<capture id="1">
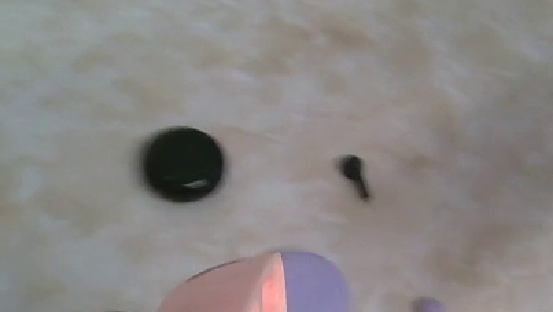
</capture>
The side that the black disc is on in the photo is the left.
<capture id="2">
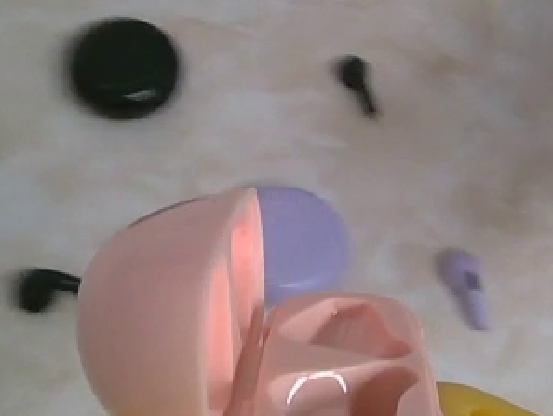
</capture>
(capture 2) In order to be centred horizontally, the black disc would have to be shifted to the right.
